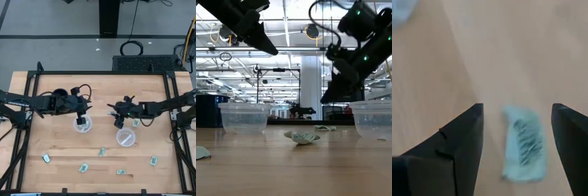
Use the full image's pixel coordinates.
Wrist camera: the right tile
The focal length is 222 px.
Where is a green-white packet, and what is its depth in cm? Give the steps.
Pixel: (523, 145)
Endpoints: (524, 182), (525, 109)
Span in pixels = √((525 − 524)² + (182 − 109)²) = 73 px
Actual span ≈ 5.2 cm
Distance from the camera = focal length × actual span / span in pixels = 222 × 5.2 / 73 = 15.8 cm
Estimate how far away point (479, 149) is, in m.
0.091
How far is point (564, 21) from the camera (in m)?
0.219
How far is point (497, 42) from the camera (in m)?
0.204
